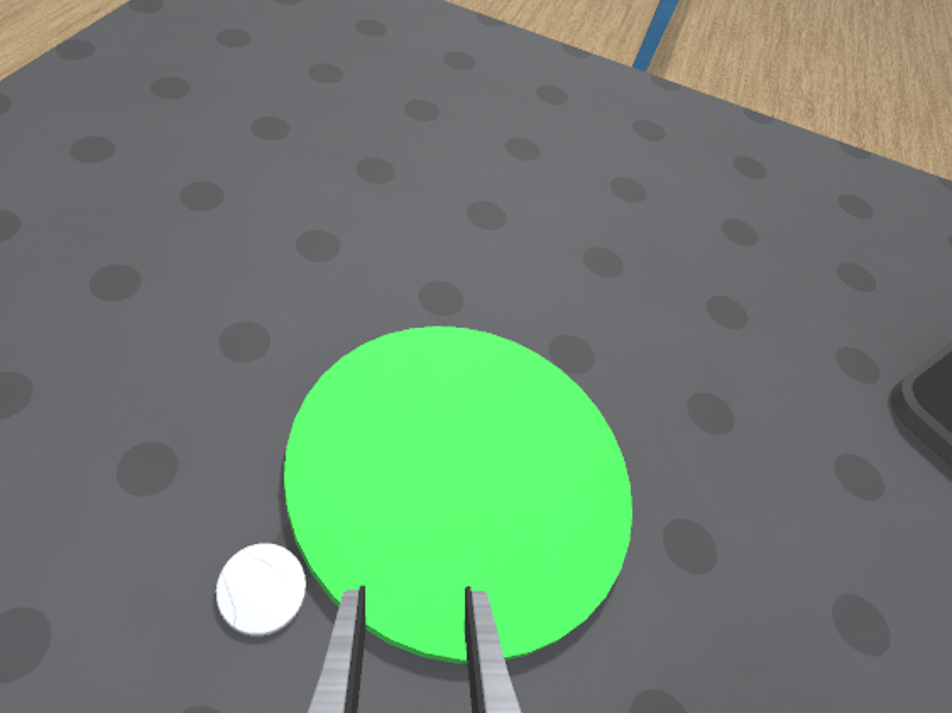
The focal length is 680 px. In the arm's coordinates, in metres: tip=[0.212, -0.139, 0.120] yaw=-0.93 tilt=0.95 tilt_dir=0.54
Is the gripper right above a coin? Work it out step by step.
Coin: at (261, 590)
Where the gripper would land if lowered straight down: (386, 662)
Error right in the picture ≈ -0.027 m
Error up in the picture ≈ 0.013 m
Picture right, in the arm's axes = (cos(yaw), sin(yaw)) = (cos(-0.93), sin(-0.93)) = (0.598, -0.802)
Picture up, in the arm's axes = (-sin(yaw), cos(yaw)) = (0.802, 0.598)
Move = error right × picture right + error up × picture up = -0.027 × (0.598, -0.802) + 0.013 × (0.802, 0.598) = (-0.006, 0.029) m
New position = tip + move = (0.212, -0.139) + (-0.006, 0.029) = (0.206, -0.110) m
Distance to move = √((-0.006)² + 0.029²) = 0.030 m
Lined up (within 0.02 m)? 0.030 ≥ 0.02, so no
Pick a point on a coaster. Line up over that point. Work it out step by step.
Coaster: at (457, 490)
Where the gripper would land if lowered straight down: (386, 662)
Error right in the picture ≈ 0.016 m
Error up in the picture ≈ 0.037 m
Picture right, in the arm's axes = (cos(yaw), sin(yaw)) = (cos(-0.93), sin(-0.93)) = (0.598, -0.802)
Picture up, in the arm's axes = (-sin(yaw), cos(yaw)) = (0.802, 0.598)
Move = error right × picture right + error up × picture up = 0.016 × (0.598, -0.802) + 0.037 × (0.802, 0.598) = (0.039, 0.009) m
New position = tip + move = (0.212, -0.139) + (0.039, 0.009) = (0.251, -0.130) m
Distance to move = √(0.039² + 0.009²) = 0.040 m
Lined up to begin with (within 0.02 m)? 0.040 ≥ 0.02, so no
